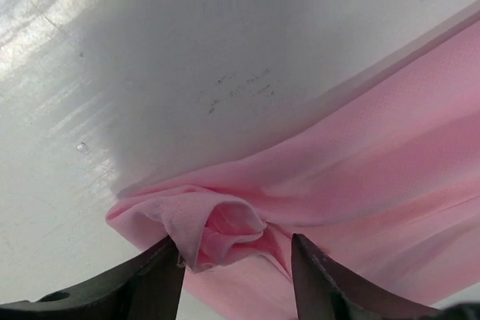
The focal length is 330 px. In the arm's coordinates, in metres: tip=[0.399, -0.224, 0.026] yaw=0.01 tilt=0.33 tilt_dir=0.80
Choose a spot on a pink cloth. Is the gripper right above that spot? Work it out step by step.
Pink cloth: at (400, 183)
Where the gripper would land: (235, 228)
Offset right in the image ≈ 0.080 m
Offset up in the image ≈ 0.017 m
Image right, in the arm's axes = (cos(yaw), sin(yaw)) = (cos(0.01), sin(0.01)) = (1.000, 0.010)
Image up, in the arm's axes = (-sin(yaw), cos(yaw)) = (-0.010, 1.000)
Move = offset right × image right + offset up × image up = 0.080 × (1.000, 0.010) + 0.017 × (-0.010, 1.000) = (0.080, 0.018) m
Goal = tip + move = (0.399, -0.224) + (0.080, 0.018) = (0.479, -0.206) m
Length of the move = √(0.080² + 0.018²) = 0.082 m
Lined up (within 0.02 m)? 0.082 ≥ 0.02, so no
